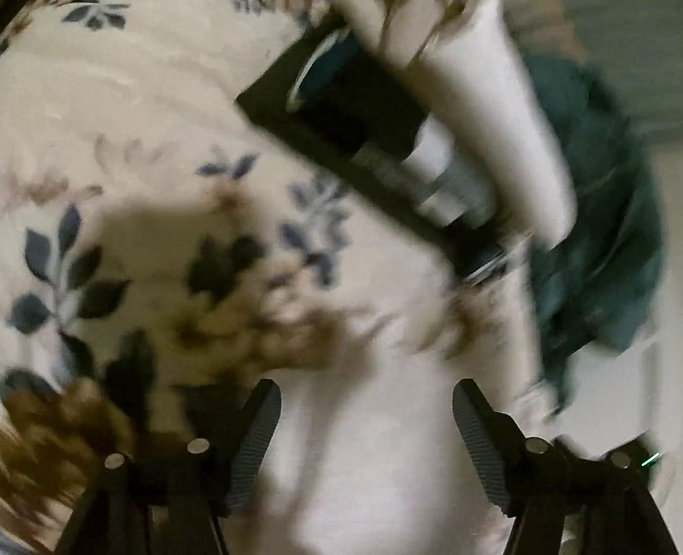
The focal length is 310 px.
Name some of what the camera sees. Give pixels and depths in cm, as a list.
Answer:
- floral bedspread [134,122]: 14.1 cm
- dark teal garment [602,228]: 55.4 cm

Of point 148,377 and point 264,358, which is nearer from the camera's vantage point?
point 148,377

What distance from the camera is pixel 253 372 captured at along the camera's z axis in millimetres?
181

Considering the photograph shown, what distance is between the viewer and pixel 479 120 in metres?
0.188

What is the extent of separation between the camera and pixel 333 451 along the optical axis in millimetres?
197

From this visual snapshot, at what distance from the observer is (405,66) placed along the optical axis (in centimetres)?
17.6

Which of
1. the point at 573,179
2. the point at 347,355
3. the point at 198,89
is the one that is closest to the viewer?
the point at 198,89

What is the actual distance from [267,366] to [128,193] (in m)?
0.136

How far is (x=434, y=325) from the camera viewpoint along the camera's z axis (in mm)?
307

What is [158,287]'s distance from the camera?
0.150m

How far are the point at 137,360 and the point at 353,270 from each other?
0.556 feet

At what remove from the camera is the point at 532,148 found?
0.202 metres

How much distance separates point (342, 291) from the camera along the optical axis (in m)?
0.236

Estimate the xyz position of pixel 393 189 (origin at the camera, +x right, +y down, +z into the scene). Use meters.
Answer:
(0.043, -0.075, 0.253)

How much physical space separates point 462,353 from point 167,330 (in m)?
0.311

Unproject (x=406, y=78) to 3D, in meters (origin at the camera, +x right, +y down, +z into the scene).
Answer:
(0.043, -0.142, 0.184)

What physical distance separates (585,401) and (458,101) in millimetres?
1023
